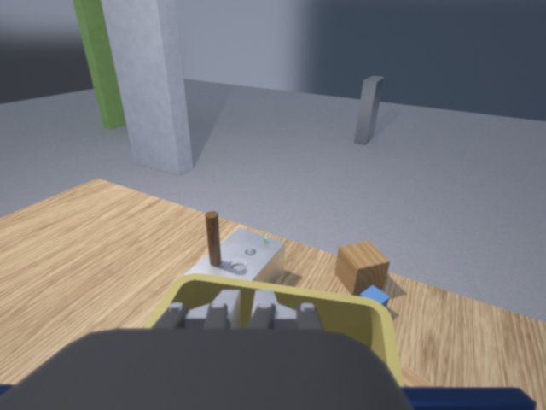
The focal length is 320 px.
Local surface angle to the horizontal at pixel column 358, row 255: 0 degrees
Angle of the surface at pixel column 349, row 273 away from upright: 0 degrees
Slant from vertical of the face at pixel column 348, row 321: 0 degrees
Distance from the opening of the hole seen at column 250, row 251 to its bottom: 1cm
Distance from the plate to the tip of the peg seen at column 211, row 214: 6cm
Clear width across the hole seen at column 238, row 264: 2cm
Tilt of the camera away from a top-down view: 60 degrees
